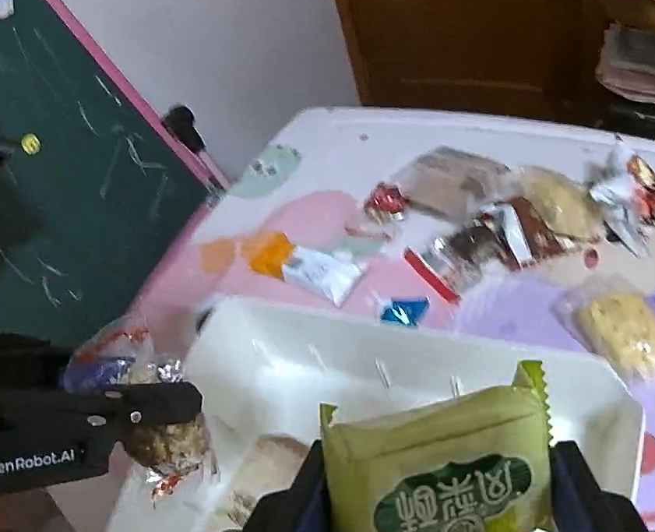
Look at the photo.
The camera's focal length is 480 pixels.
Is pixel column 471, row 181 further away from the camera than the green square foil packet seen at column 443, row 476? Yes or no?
Yes

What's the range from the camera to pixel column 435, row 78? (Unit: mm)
I'd estimate 1630 millimetres.

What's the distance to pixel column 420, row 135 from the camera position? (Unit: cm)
59.7 centimetres.

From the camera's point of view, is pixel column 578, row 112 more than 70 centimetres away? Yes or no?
Yes

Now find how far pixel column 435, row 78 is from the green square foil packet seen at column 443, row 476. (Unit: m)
I'd say 1.741 metres.

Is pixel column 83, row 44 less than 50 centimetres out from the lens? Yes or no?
No

